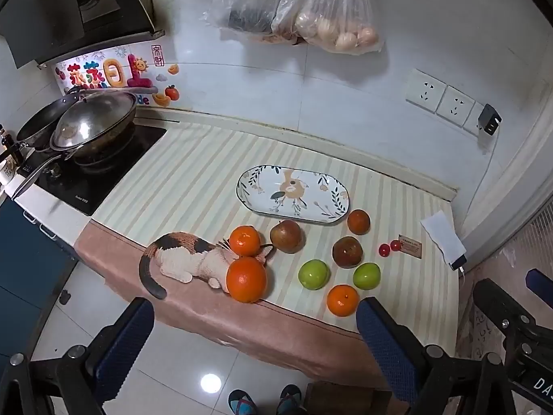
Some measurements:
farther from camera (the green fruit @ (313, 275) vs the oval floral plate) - the oval floral plate
